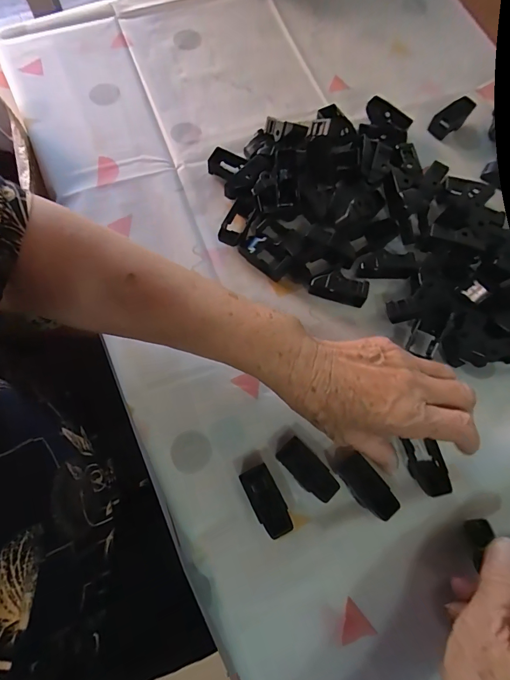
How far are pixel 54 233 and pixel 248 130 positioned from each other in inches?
10.05

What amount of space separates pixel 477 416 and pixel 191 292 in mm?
260

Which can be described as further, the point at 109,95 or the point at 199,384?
the point at 109,95

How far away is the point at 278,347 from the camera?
0.819 feet

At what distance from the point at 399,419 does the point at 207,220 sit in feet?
0.84

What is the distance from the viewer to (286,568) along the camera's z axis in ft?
0.89

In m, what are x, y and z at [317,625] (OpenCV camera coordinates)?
(0.044, 0.202, 0.260)

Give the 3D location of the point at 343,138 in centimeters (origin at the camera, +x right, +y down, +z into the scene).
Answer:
(9.3, -21.1, 38.6)

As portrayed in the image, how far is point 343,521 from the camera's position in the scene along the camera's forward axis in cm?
28.2

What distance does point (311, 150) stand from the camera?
366 millimetres

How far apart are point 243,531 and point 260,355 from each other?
139 mm

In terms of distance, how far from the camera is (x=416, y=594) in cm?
26.7

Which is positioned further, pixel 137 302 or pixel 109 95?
pixel 109 95

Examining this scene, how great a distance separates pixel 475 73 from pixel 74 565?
0.64 m

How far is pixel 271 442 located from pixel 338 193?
240 millimetres

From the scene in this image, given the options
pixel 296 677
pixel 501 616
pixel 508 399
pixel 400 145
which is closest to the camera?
pixel 501 616

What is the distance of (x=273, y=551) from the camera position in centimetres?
27.4

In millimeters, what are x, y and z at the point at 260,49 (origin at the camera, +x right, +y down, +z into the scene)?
(6, -338, 428)

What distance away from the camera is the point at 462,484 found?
0.948ft

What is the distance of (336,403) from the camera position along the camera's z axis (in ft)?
0.81

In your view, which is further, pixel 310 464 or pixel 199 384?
pixel 199 384

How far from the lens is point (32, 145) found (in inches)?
14.97

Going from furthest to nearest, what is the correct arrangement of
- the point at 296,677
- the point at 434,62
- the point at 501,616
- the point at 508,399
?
the point at 434,62, the point at 508,399, the point at 296,677, the point at 501,616
